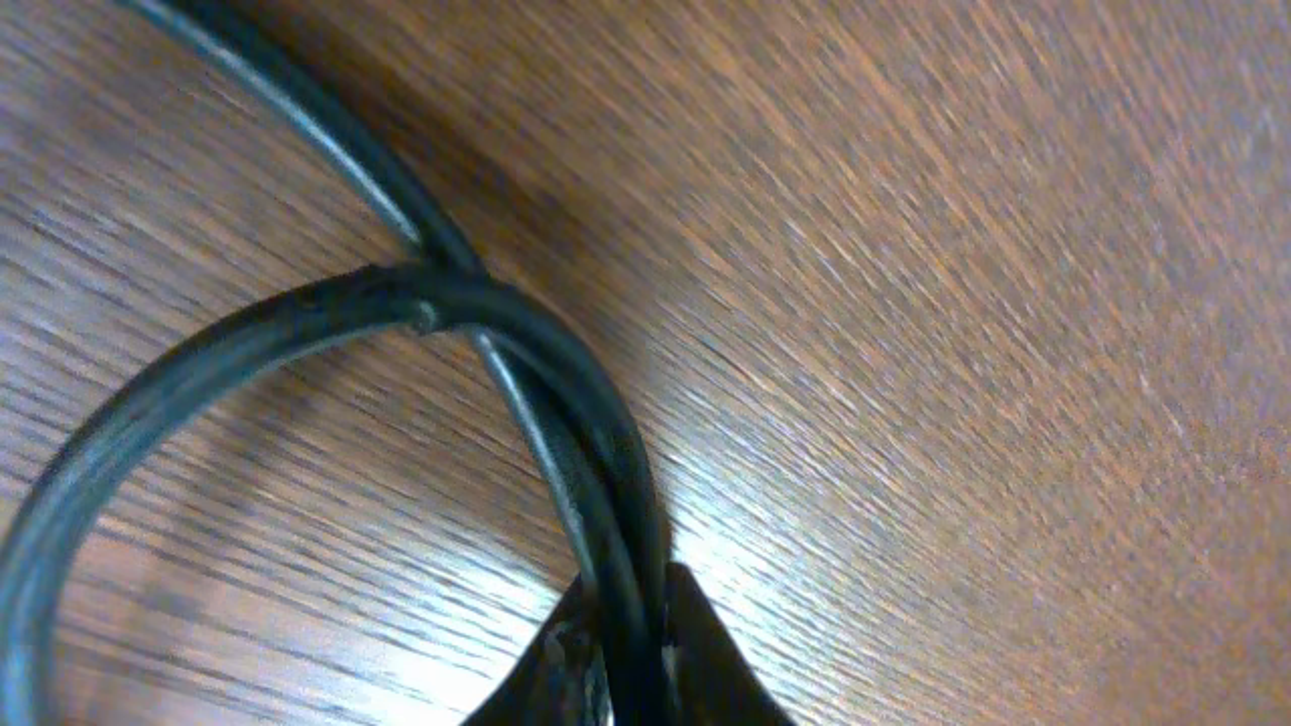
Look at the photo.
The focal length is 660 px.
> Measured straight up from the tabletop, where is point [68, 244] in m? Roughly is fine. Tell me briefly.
Relative to the tabletop, the height of point [68, 244] is 0.00 m.
